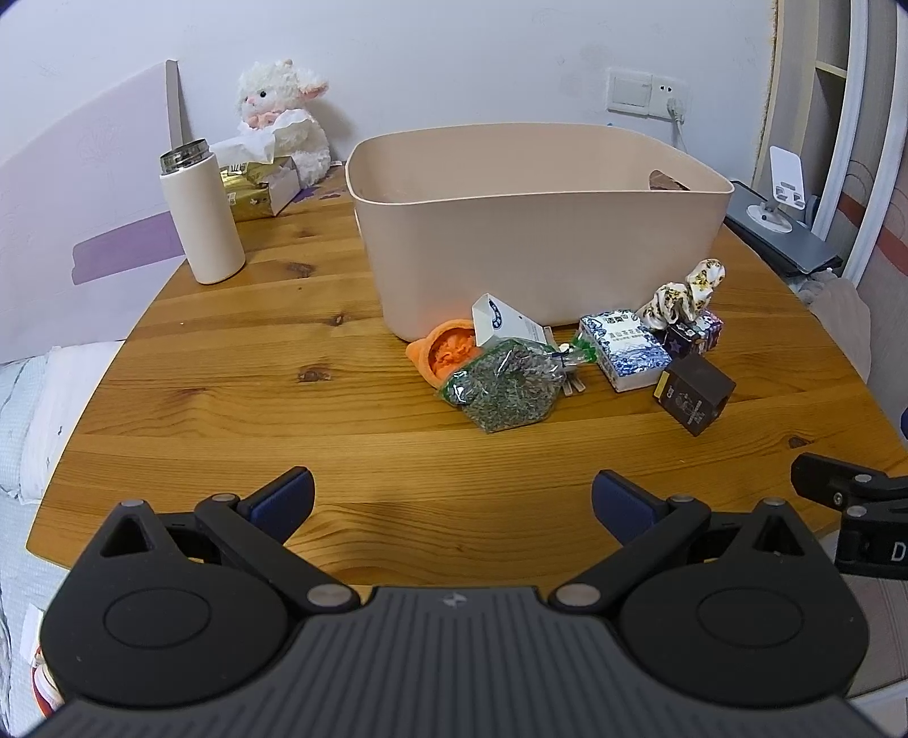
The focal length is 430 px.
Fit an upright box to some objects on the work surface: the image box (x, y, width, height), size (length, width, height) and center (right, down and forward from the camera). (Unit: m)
- small black box: [654, 353, 81, 84]; [0.045, 0.034, 0.033]; [0.157, 0.018, 0.246] m
- green plastic bag: [439, 339, 156, 94]; [0.089, 0.030, 0.046]; [0.038, 0.012, 0.250] m

